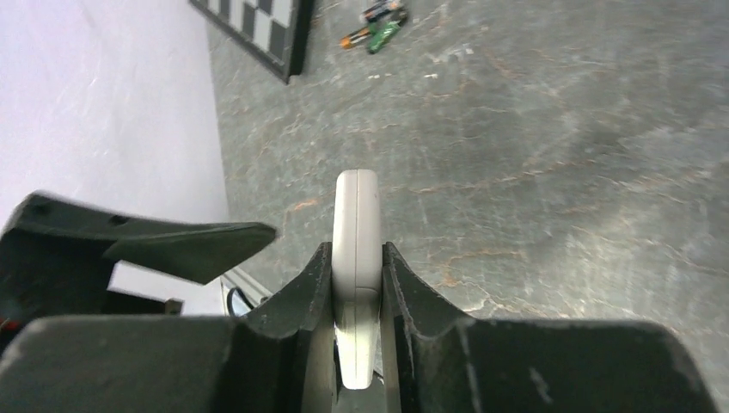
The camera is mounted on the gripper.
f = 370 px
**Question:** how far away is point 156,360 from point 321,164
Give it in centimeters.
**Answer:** Around 36.9 cm, point to point.

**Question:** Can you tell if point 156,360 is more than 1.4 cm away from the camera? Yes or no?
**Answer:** yes

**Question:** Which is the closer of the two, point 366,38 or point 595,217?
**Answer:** Point 595,217.

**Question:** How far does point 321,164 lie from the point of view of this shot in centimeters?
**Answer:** It's about 39.6 cm away.

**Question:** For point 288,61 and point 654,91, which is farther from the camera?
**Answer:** Point 288,61, I'd say.

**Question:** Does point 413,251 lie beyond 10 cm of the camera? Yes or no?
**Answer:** yes

